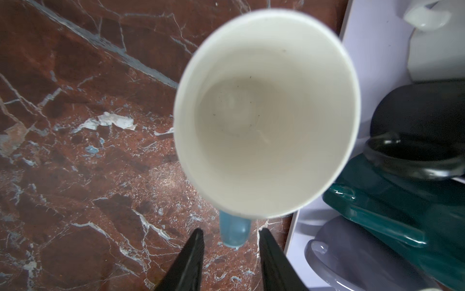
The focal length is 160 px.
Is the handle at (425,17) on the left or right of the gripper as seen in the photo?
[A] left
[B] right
B
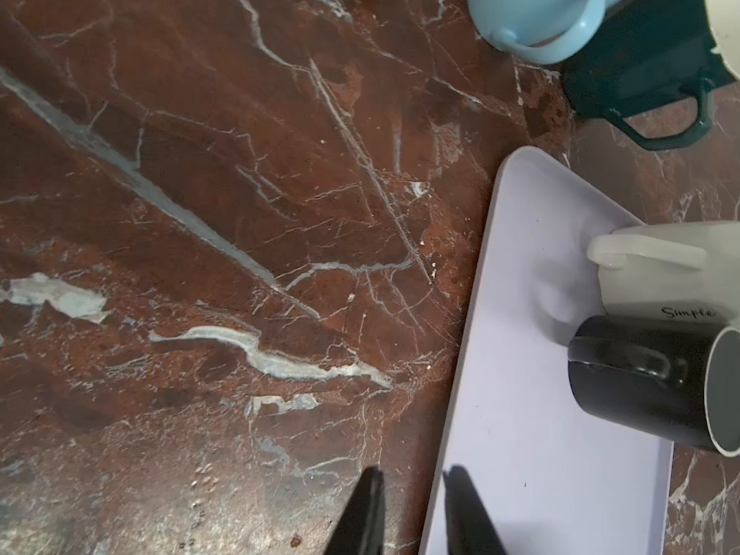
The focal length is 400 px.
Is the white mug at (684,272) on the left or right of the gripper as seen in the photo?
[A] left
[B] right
B
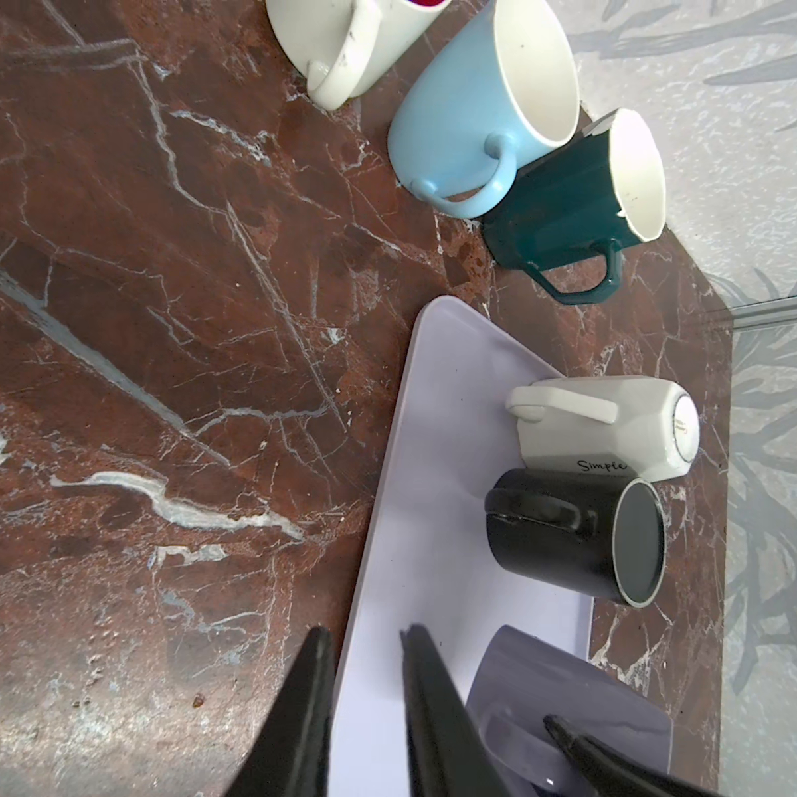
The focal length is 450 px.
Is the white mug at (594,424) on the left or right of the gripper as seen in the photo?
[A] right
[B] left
A
